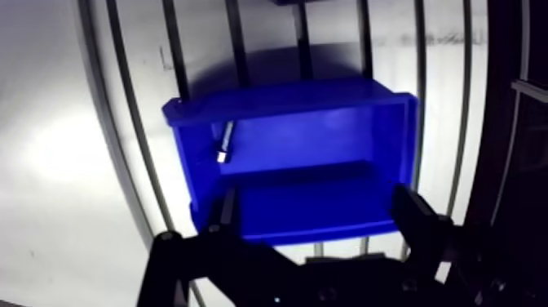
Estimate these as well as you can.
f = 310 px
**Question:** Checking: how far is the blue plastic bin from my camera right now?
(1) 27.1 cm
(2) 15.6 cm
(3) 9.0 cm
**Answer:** (1) 27.1 cm

